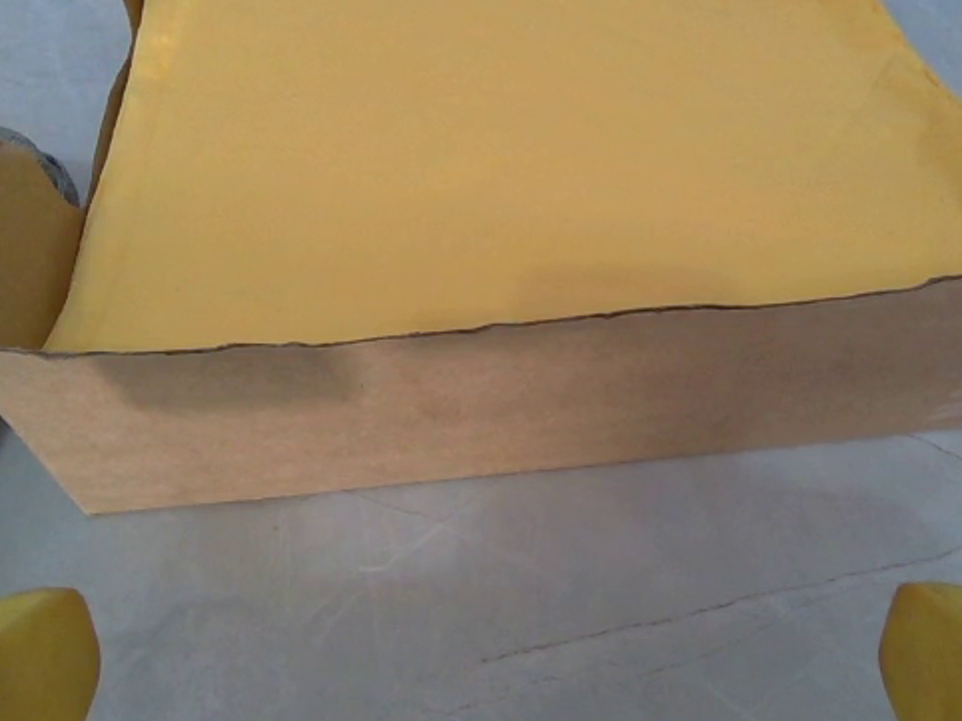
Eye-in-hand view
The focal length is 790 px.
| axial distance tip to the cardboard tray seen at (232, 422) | 4.6 centimetres |
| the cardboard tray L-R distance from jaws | Left by 4.3 centimetres |
